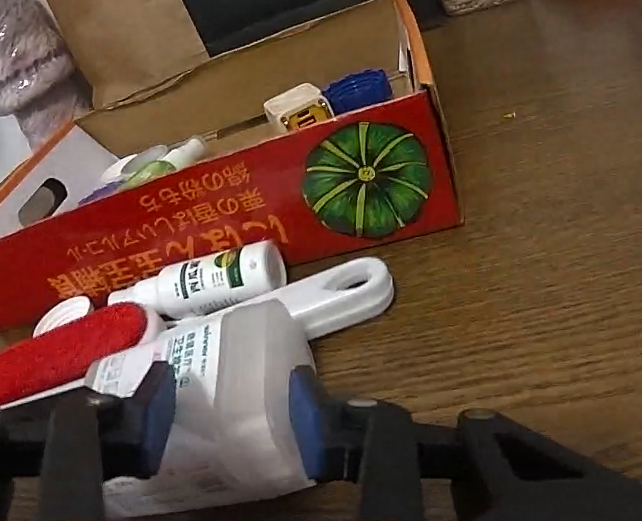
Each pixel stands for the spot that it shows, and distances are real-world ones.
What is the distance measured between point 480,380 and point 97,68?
657 mm

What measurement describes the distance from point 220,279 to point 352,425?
0.162m

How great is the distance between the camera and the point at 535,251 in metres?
0.226

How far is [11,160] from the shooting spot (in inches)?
32.96

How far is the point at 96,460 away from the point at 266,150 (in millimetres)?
183

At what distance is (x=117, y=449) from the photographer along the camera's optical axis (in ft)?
0.296

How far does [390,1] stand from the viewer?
395mm

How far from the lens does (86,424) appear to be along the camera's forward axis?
0.081 metres

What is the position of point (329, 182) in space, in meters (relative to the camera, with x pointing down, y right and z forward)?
(-0.035, 0.004, 0.244)

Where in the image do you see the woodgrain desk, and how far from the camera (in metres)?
[633, 271], 0.195 metres

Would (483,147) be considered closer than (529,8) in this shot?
Yes

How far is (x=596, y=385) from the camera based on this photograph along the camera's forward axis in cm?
16.6

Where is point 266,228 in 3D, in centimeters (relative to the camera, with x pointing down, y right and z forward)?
(-1.6, -2.6, 26.4)

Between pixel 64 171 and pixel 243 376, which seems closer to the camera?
pixel 243 376

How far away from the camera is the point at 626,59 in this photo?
0.325 metres

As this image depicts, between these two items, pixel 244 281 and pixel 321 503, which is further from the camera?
pixel 244 281

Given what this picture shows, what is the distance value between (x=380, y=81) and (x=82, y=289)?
0.253 metres

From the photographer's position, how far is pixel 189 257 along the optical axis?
11.01 inches
